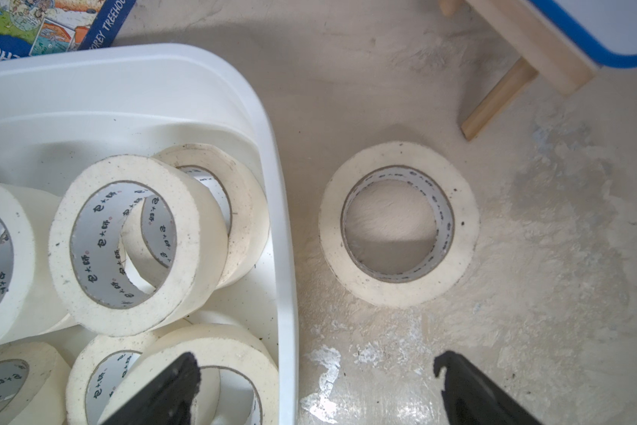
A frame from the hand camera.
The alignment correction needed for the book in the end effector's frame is 10.2 in left and 5.6 in up.
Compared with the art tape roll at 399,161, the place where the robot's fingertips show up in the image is lower.
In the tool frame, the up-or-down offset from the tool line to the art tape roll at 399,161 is 1.7 in up.
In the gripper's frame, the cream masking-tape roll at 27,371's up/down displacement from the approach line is 4.4 in down.
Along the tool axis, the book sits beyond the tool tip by 9.7 in.
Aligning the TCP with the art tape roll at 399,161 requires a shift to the right.
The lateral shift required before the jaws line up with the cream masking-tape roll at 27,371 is 9.8 in left.
